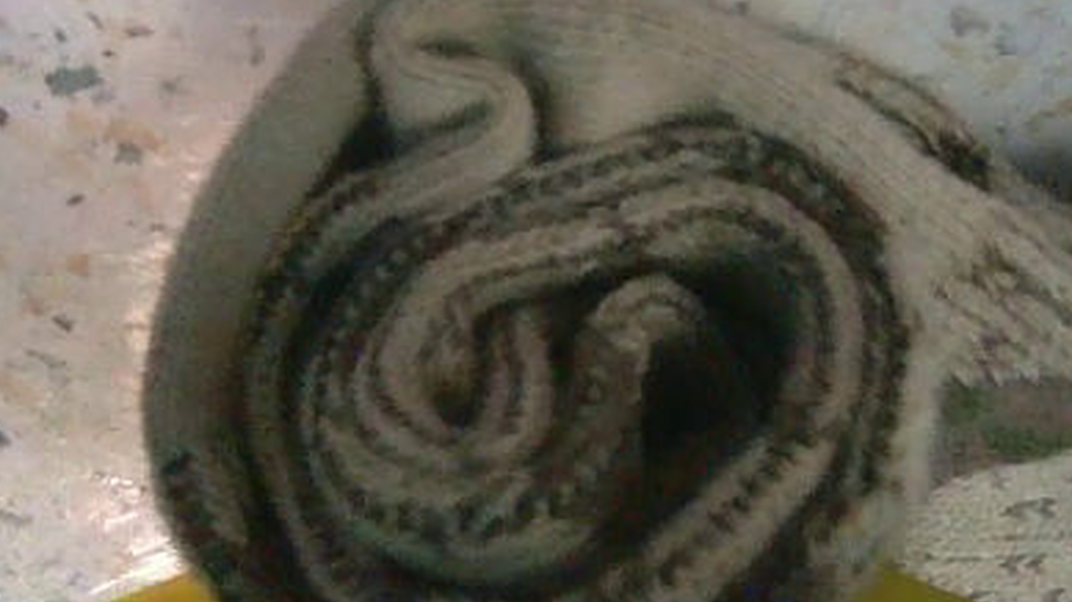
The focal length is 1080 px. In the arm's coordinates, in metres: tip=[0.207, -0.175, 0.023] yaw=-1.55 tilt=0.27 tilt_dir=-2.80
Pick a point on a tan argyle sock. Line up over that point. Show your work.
Tan argyle sock: at (531, 443)
Where the gripper would land: (531, 410)
Gap right in the picture ≈ 0.000 m
Gap up in the picture ≈ 0.025 m (measured parallel to the ground, though from here the point appears below the landing spot)
Picture right, in the arm's axes = (cos(yaw), sin(yaw)) = (cos(-1.55), sin(-1.55)) = (0.021, -1.000)
Picture up, in the arm's axes = (-sin(yaw), cos(yaw)) = (1.000, 0.021)
Move = gap right × picture right + gap up × picture up = 0.000 × (0.021, -1.000) + 0.025 × (1.000, 0.021) = (0.025, 0.001) m
New position = tip + move = (0.207, -0.175) + (0.025, 0.001) = (0.232, -0.174) m
Length of the move = √(0.025² + 0.001²) = 0.025 m
Lined up already (within 0.02 m)? 0.025 ≥ 0.02, so no
